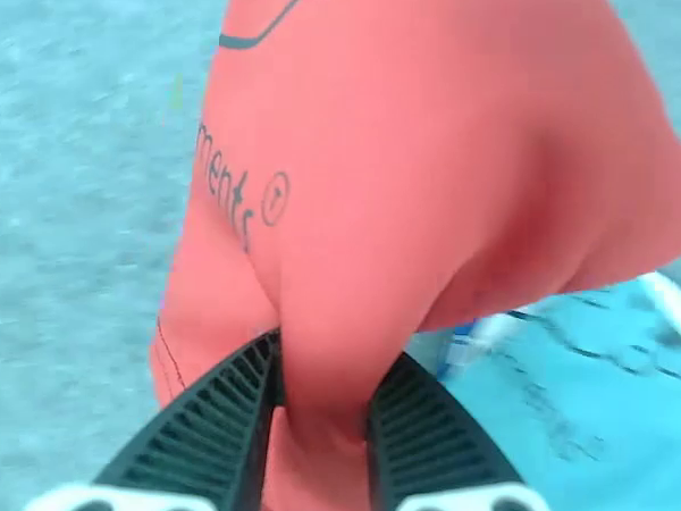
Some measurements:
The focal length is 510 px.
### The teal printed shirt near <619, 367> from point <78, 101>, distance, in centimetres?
I get 34.0 centimetres.

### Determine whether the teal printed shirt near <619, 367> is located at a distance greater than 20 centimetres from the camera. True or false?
True

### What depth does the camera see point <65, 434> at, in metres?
It's 0.290 metres away.

